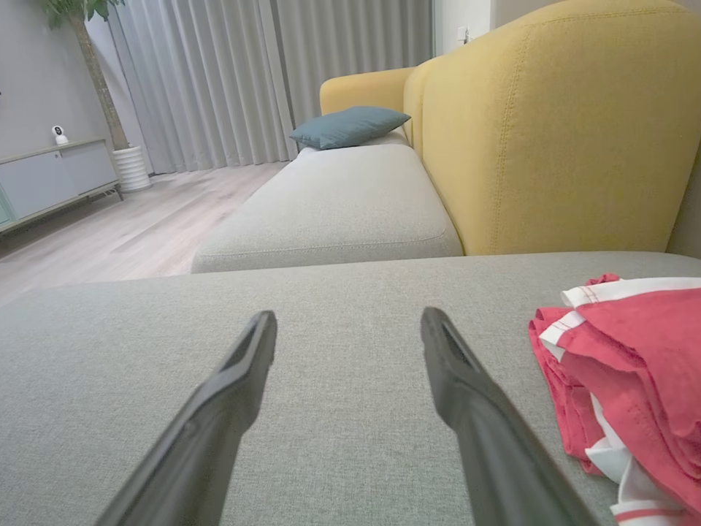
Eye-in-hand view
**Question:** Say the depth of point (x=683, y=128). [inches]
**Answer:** 19.9 inches

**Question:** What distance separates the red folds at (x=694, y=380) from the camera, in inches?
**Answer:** 6.8 inches

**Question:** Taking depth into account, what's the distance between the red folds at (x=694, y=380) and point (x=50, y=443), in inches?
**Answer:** 17.0 inches

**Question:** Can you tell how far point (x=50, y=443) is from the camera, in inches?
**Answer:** 10.4 inches

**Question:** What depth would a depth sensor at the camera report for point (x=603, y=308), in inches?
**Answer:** 9.3 inches

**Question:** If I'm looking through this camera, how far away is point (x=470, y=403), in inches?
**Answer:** 3.0 inches

